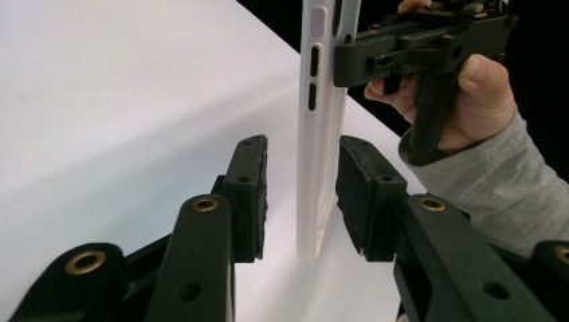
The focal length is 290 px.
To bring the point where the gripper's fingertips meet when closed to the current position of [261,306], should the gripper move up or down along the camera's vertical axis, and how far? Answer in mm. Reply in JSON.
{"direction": "down", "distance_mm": 100}

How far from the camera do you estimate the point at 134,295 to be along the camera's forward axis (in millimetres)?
59

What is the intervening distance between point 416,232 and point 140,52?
0.351 m

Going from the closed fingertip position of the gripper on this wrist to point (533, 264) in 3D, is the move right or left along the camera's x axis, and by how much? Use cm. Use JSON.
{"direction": "right", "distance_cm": 4.2}

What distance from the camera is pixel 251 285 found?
0.222 meters

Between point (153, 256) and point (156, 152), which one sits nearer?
point (153, 256)

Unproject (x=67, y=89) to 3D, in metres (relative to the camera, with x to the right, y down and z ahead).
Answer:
(-0.188, -0.063, 0.251)

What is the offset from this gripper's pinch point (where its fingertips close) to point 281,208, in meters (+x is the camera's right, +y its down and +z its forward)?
(-0.013, 0.039, 0.171)

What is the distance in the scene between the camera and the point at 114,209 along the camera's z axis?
20.7cm

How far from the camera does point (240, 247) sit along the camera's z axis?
0.081 metres

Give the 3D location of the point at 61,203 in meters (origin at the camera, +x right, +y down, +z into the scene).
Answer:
(-0.149, 0.028, 0.193)

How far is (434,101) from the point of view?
232 millimetres

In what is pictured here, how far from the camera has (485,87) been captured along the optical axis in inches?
8.01

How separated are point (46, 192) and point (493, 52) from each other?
32.5cm

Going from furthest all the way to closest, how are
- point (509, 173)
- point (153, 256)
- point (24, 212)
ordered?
point (509, 173), point (24, 212), point (153, 256)

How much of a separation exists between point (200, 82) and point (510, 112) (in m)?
0.309

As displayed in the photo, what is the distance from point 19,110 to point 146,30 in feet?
0.622

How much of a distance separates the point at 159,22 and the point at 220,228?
404 mm

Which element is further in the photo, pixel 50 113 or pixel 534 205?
pixel 534 205

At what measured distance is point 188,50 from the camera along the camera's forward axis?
0.375 metres

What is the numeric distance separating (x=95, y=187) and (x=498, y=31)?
0.306 metres

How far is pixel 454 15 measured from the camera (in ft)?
0.652

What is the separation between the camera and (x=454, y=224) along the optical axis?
2.62 inches

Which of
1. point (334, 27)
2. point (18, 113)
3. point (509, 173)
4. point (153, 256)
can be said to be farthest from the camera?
point (509, 173)

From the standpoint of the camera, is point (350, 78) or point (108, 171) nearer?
point (350, 78)

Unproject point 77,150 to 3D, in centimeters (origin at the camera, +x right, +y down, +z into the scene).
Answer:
(-15.8, -0.8, 22.1)

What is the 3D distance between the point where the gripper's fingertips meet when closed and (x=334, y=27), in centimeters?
9.3
